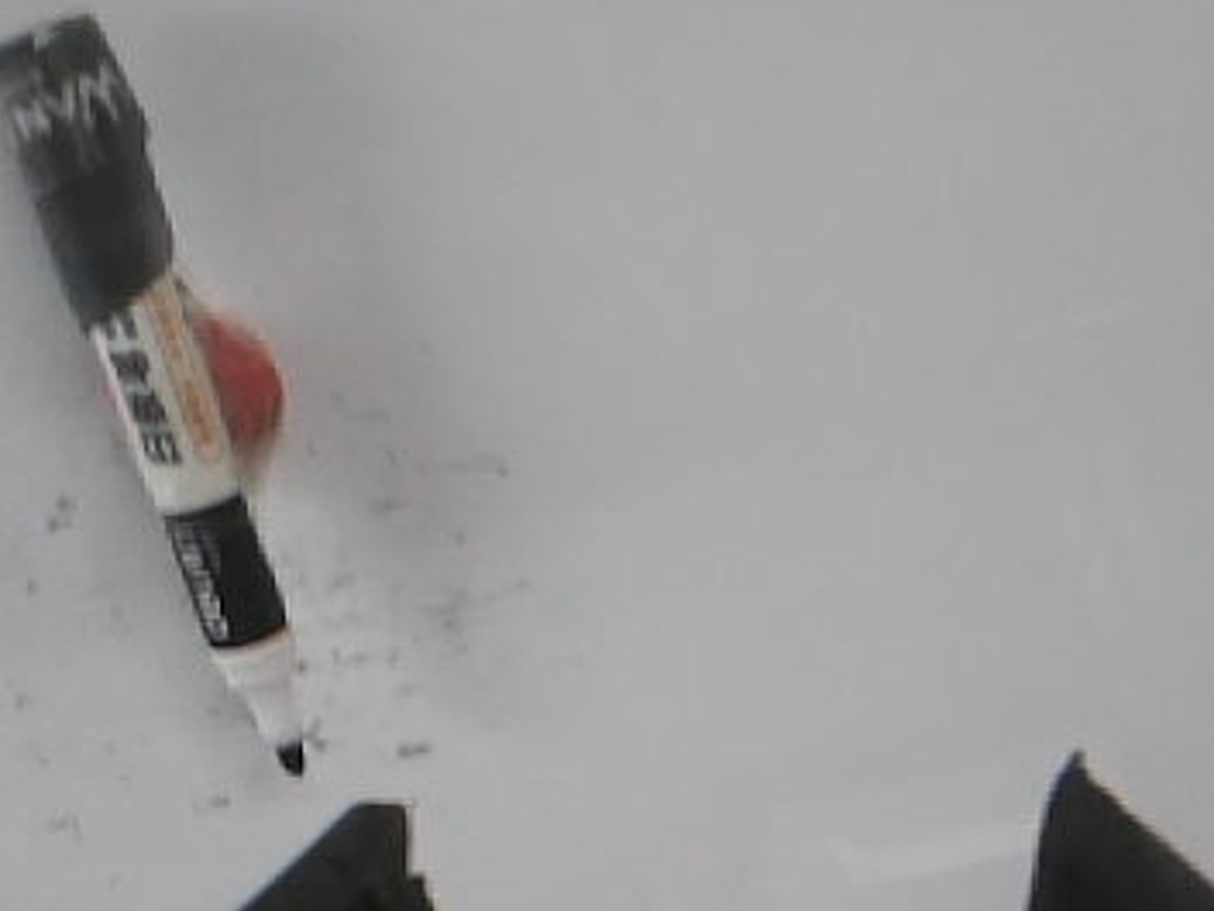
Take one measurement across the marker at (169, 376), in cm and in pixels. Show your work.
Real span ≈ 12.3 cm
Endpoints: (37, 30), (298, 710)
Span in the image = √((298 - 37)² + (710 - 30)²) = 728 px
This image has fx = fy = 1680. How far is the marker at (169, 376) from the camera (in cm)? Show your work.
Depth = focal length × real span / span in the image = 1680 × 12.3 / 728 = 28.4 cm
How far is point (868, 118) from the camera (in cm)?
30.9
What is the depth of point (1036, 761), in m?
0.37
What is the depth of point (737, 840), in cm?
36.1
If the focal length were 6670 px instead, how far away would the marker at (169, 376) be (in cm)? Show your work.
Depth = focal length × real span / span in the image = 6670 × 12.3 / 728 = 112.7 cm
